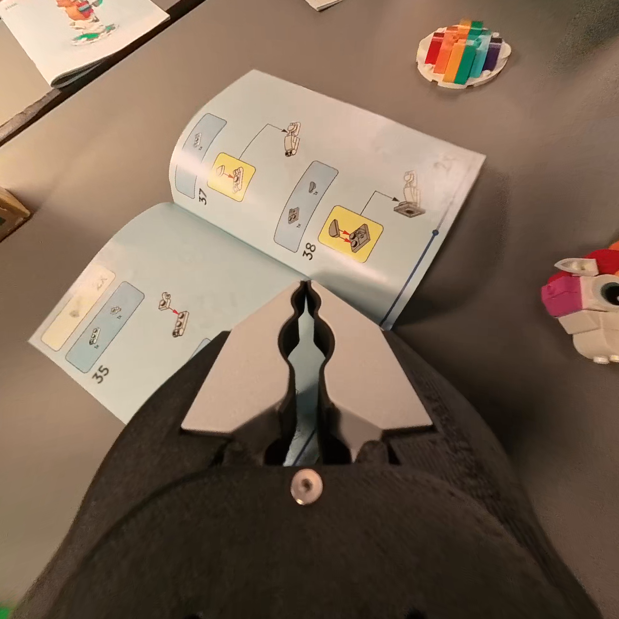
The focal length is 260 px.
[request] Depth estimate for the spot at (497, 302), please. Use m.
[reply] 0.145
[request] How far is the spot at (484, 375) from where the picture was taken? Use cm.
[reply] 13.6
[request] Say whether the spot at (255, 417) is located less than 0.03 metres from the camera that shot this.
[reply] No
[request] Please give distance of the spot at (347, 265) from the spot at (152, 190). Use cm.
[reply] 15.9
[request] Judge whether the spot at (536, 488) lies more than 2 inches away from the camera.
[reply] Yes
